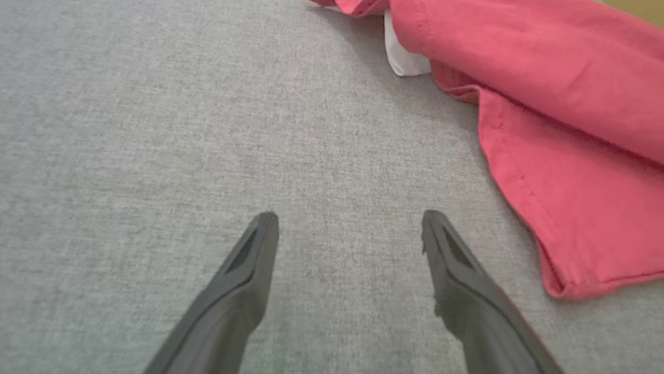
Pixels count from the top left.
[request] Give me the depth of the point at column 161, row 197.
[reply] 122 mm
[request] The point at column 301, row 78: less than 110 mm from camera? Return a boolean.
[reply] false
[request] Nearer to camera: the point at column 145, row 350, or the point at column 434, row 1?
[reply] the point at column 145, row 350
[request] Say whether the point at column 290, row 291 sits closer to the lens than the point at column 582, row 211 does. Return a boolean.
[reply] true
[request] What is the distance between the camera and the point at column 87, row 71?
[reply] 154 mm
